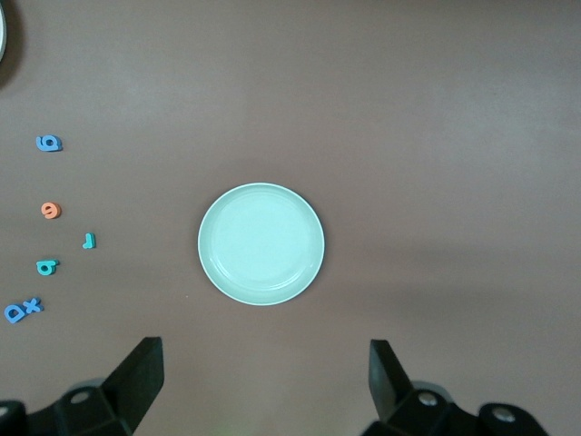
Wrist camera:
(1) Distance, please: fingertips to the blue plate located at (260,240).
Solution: 41 cm
